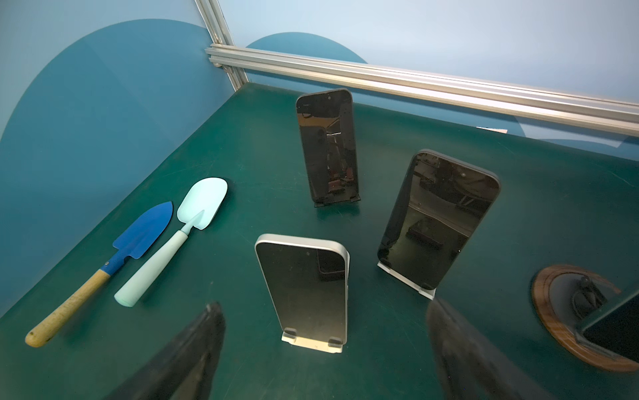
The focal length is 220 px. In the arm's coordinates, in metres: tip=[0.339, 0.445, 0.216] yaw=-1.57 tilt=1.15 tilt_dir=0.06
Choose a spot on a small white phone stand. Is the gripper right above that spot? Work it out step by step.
Small white phone stand: pixel (313, 343)
Going straight down, the gripper lands at: (341, 352)
Error right in the picture ≈ -0.030 m
Error up in the picture ≈ 0.008 m
Picture right, in the arm's axes = (cos(yaw), sin(yaw)) = (cos(-1.57), sin(-1.57)) = (0.001, -1.000)
Picture up, in the arm's axes = (-sin(yaw), cos(yaw)) = (1.000, 0.001)
Move = error right · picture right + error up · picture up = -0.030 · (0.001, -1.000) + 0.008 · (1.000, 0.001) = (0.008, 0.030) m
Target = tip + move = (0.339, 0.445) + (0.008, 0.030) = (0.347, 0.475) m
Length of the move = √(0.008² + 0.030²) = 0.031 m
Lined up (within 0.02 m)? 0.031 ≥ 0.02, so no
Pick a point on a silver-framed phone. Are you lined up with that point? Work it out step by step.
Silver-framed phone: pixel (304, 287)
Going straight down, the gripper lands at: (341, 352)
Error right in the picture ≈ -0.024 m
Error up in the picture ≈ 0.036 m
Picture right, in the arm's axes = (cos(yaw), sin(yaw)) = (cos(-1.57), sin(-1.57)) = (0.001, -1.000)
Picture up, in the arm's axes = (-sin(yaw), cos(yaw)) = (1.000, 0.001)
Move = error right · picture right + error up · picture up = -0.024 · (0.001, -1.000) + 0.036 · (1.000, 0.001) = (0.036, 0.024) m
Target = tip + move = (0.339, 0.445) + (0.036, 0.024) = (0.375, 0.469) m
Length of the move = √(0.036² + 0.024²) = 0.043 m
Lined up (within 0.02 m)? 0.043 ≥ 0.02, so no
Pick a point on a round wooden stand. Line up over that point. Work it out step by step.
Round wooden stand: pixel (552, 312)
Going straight down, the gripper lands at: (341, 352)
Error right in the picture ≈ 0.226 m
Error up in the picture ≈ 0.029 m
Picture right, in the arm's axes = (cos(yaw), sin(yaw)) = (cos(-1.57), sin(-1.57)) = (0.001, -1.000)
Picture up, in the arm's axes = (-sin(yaw), cos(yaw)) = (1.000, 0.001)
Move = error right · picture right + error up · picture up = 0.226 · (0.001, -1.000) + 0.029 · (1.000, 0.001) = (0.029, -0.226) m
Target = tip + move = (0.339, 0.445) + (0.029, -0.226) = (0.368, 0.219) m
Length of the move = √(0.029² + (-0.226)²) = 0.228 m
Lined up before the move (within 0.02 m)? 0.228 ≥ 0.02, so no
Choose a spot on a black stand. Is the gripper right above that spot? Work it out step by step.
Black stand: pixel (337, 201)
Going straight down, the gripper lands at: (341, 352)
Error right in the picture ≈ 0.006 m
Error up in the picture ≈ 0.175 m
Picture right, in the arm's axes = (cos(yaw), sin(yaw)) = (cos(-1.57), sin(-1.57)) = (0.001, -1.000)
Picture up, in the arm's axes = (-sin(yaw), cos(yaw)) = (1.000, 0.001)
Move = error right · picture right + error up · picture up = 0.006 · (0.001, -1.000) + 0.175 · (1.000, 0.001) = (0.175, -0.006) m
Target = tip + move = (0.339, 0.445) + (0.175, -0.006) = (0.514, 0.439) m
Length of the move = √(0.175² + (-0.006)²) = 0.175 m
Lined up (within 0.02 m)? 0.175 ≥ 0.02, so no
